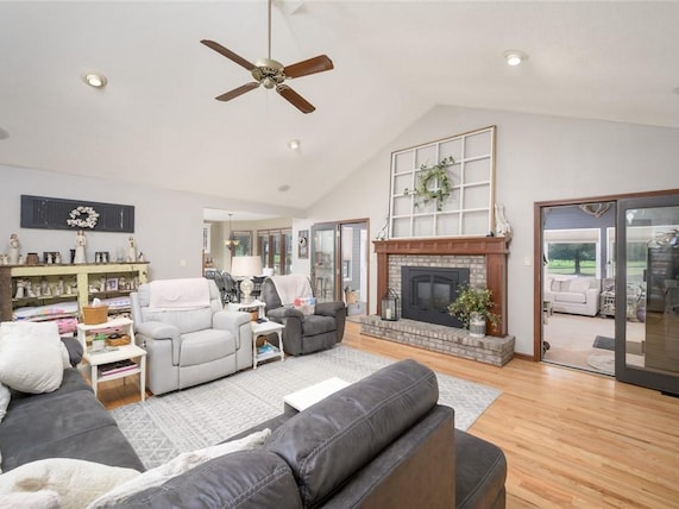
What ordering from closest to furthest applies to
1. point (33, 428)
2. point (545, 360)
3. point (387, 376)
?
point (387, 376) < point (33, 428) < point (545, 360)

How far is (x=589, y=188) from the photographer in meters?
3.76

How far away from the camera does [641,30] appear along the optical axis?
1899 mm

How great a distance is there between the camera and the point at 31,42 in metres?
2.87

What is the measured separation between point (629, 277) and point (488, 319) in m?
1.57

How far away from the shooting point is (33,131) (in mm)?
3809

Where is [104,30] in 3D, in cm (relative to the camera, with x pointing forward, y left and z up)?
(291, 208, 198)

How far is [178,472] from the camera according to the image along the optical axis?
0.86m

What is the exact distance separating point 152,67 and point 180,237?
2.95 metres

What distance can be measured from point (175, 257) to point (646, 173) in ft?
21.3

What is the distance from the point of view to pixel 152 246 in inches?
211

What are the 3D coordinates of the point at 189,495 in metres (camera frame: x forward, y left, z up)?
(0.65, 0.30, -0.47)

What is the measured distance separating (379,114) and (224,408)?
449cm

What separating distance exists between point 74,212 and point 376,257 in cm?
468

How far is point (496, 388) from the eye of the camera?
331cm

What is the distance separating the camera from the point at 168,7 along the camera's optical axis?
9.29 feet

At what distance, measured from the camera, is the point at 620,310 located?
345cm

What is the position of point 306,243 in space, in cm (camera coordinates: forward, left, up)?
(760, 77, 26)

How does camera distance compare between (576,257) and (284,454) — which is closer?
(284,454)

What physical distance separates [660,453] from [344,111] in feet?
15.8

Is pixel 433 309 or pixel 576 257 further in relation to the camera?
pixel 576 257

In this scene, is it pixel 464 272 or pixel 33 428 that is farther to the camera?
pixel 464 272

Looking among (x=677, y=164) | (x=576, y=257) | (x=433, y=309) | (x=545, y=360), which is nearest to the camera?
(x=677, y=164)
